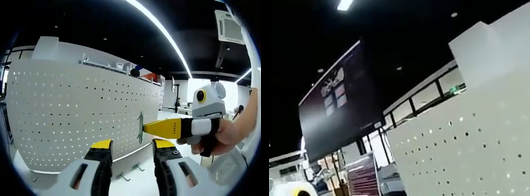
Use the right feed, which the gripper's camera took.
1. From this vantage point, how far off is the point at (x=479, y=23)? Roughly is fine.
2661 millimeters
2. Depth of the point at (x=295, y=151) from the viewer? Roughly is fine.
5231 millimeters
3. What's the spatial distance between the point at (x=462, y=193) and the point at (x=431, y=154)? Roughly is fine.
96 millimeters
4. Tell me how far into the scene the point at (x=343, y=126) sits, measured from the camera. Roughly is fine.
741 millimeters
5. Where along the depth axis is the point at (x=431, y=154), counting from the camera? Roughly is fine.
352 millimeters
6. Length of the straight line joining the point at (x=487, y=29) and the point at (x=479, y=23)? Roughly is fine.
179 millimeters
7. Determine whether the point at (x=462, y=193) is positioned farther from the camera than the point at (x=487, y=29). Reply YES or NO.
NO
8. Estimate how far the point at (x=295, y=151) lies from the point at (x=364, y=175) in the physical scene. Roughly is fine.
5627 millimeters
